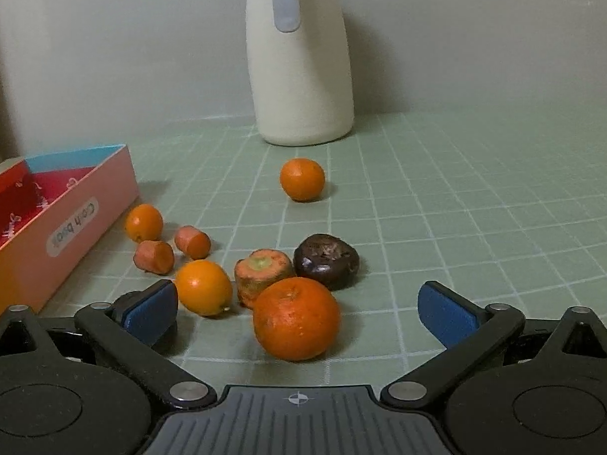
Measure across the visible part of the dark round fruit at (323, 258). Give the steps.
Actual span ~ 3.9 cm
Edge pixels: (297, 247), (357, 273)
Span in pixels = sqrt((357 - 297)**2 + (273 - 247)**2) = 65 px
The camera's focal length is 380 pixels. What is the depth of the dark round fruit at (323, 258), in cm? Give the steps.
Depth = focal length * actual span / span in pixels = 380 * 3.9 / 65 = 22.8 cm
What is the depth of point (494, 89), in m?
0.537
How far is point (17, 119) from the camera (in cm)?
64.8
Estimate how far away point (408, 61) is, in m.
0.537
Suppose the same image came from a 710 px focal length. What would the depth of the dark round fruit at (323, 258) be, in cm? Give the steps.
Depth = focal length * actual span / span in pixels = 710 * 3.9 / 65 = 42.6 cm
